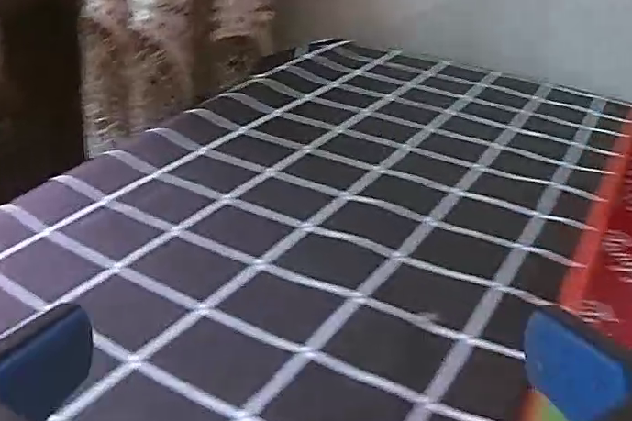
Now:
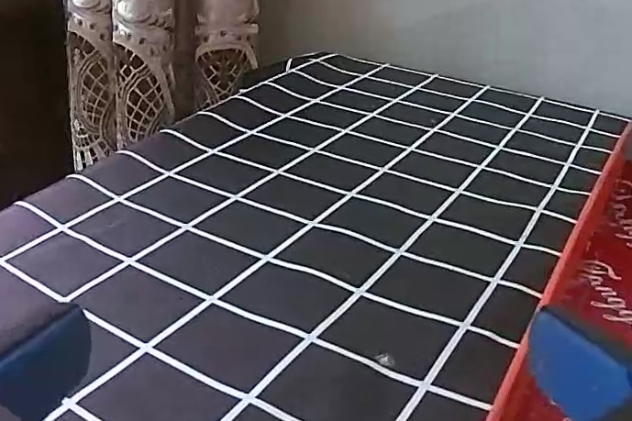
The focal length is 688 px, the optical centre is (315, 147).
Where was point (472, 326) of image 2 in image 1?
[505, 289]
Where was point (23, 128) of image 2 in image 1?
[36, 114]
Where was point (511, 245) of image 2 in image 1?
[531, 216]
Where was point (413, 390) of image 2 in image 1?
[454, 343]
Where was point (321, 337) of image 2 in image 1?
[364, 297]
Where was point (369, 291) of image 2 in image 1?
[404, 256]
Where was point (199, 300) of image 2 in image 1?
[245, 265]
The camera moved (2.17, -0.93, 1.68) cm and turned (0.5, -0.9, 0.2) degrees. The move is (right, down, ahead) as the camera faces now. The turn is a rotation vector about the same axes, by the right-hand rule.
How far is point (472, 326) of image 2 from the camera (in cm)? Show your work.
Same point in image 1: (505, 289)
Lens distortion: too large to triangulate
Depth ~ 25.7 cm
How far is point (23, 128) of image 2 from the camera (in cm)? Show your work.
Same point in image 1: (36, 114)
Lens distortion: too large to triangulate
Depth ~ 66.9 cm
